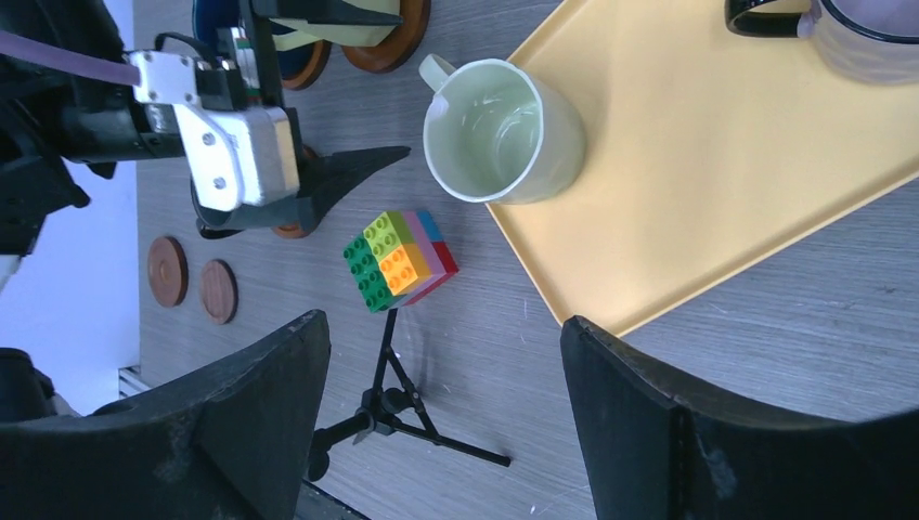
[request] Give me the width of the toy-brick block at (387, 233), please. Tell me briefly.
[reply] Probably around 3.5 centimeters.
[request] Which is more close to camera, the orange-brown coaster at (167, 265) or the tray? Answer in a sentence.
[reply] The closer one is the tray.
